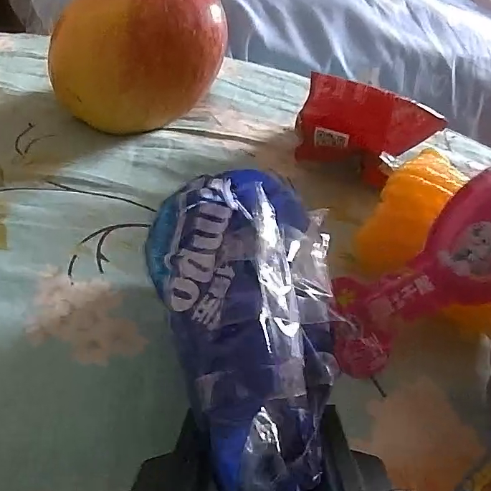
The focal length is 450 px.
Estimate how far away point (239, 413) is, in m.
0.091
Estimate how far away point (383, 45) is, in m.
0.413
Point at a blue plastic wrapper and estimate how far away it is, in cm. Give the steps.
Position in the image: (237, 254)
Edge pixels: (185, 376), (331, 330)
Apparent size = √((331 - 185)² + (376 - 330)²) = 153 px
Real size ≈ 3.6 cm
Distance from the camera = focal length × real size / apparent size = 450 × 3.6 / 153 = 10.6 cm
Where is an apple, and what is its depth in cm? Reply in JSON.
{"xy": [133, 51], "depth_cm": 16.8}
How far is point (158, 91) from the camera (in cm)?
18.5
